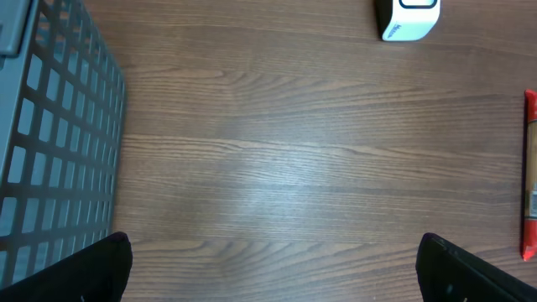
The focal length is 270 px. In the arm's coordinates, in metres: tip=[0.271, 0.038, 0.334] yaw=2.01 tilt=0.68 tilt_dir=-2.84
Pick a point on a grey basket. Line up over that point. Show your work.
Grey basket: at (62, 84)
Spot straight below the gripper: (243, 220)
Offset right in the image ≈ -0.174 m
Offset up in the image ≈ 0.124 m
Image right, in the arm's axes = (cos(yaw), sin(yaw)) = (cos(2.01), sin(2.01)) = (-0.425, 0.905)
Image up, in the arm's axes = (-sin(yaw), cos(yaw)) = (-0.905, -0.425)
Move = offset right × image right + offset up × image up = -0.174 × (-0.425, 0.905) + 0.124 × (-0.905, -0.425) = (-0.038, -0.210) m
Goal = tip + move = (0.271, 0.038) + (-0.038, -0.210) = (0.233, -0.172) m
Distance to move = √((-0.038)² + (-0.210)²) = 0.213 m
Lined up to begin with (within 0.02 m)? 0.213 ≥ 0.02, so no
